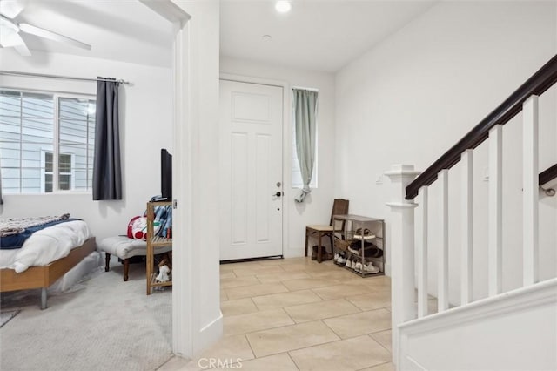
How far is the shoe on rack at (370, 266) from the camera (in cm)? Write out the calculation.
Edges: (362, 268), (379, 268)
Actual size ~ 20.4 cm
Size in pixels = 379 - 362 = 17 px
Focal length ~ 270 px
Depth = focal length * actual size / size in pixels = 270 * 20.4 / 17 = 324.0 cm
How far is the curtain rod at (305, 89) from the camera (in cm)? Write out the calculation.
Edges: (292, 87), (319, 90)
Actual size ~ 39.5 cm
Size in pixels = sqrt((319 - 292)**2 + (90 - 87)**2) = 27 px
Depth = focal length * actual size / size in pixels = 270 * 39.5 / 27 = 395.0 cm
